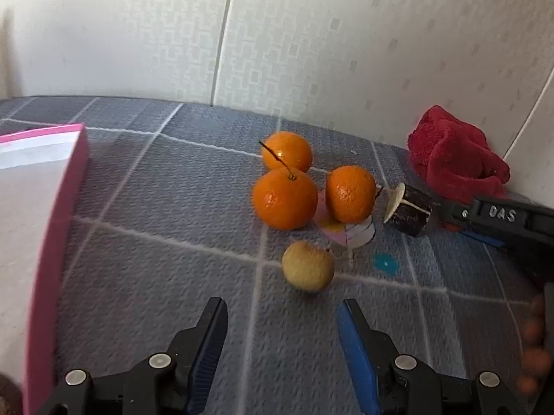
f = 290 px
If you covered the left half of this photo with your hand, would most of the pink-rimmed tray at x=50, y=229 still be visible?
1) no
2) yes
1) no
Should the camera pan left to bring the pink-rimmed tray at x=50, y=229 to the centre of the shot?
1) no
2) yes
2) yes
